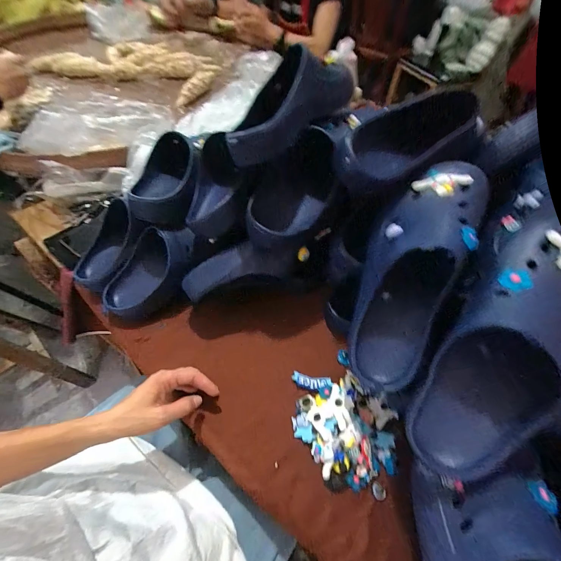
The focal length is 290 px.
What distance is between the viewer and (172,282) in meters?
0.515

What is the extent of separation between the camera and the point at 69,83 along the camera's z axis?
108.4cm

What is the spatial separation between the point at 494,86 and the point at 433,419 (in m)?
2.645

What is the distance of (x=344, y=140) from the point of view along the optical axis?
367 mm

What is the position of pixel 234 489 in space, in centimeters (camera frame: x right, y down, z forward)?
(-7.3, 32.9, 45.0)

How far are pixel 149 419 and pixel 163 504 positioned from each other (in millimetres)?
153

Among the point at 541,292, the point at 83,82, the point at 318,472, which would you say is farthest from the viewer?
the point at 83,82

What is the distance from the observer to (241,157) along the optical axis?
0.384 metres

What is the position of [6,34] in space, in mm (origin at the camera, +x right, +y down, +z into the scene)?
(-1567, -1406, 1637)

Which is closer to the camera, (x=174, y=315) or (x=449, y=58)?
(x=174, y=315)

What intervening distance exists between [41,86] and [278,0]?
0.953 m

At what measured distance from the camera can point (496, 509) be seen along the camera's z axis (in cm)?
29.2

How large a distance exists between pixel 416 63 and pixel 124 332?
2.758m

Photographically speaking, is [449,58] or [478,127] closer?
[478,127]

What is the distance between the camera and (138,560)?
1.064ft

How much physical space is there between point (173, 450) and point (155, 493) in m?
0.088

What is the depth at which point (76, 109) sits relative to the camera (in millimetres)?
621

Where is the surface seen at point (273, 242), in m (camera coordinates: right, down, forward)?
(-0.010, -0.054, 0.413)

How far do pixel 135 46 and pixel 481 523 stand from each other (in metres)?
1.727

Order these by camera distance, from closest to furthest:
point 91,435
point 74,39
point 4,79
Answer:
point 91,435 → point 4,79 → point 74,39

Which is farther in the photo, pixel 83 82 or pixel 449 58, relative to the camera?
pixel 449 58

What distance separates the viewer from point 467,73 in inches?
79.17

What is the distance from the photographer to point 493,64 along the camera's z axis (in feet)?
6.370
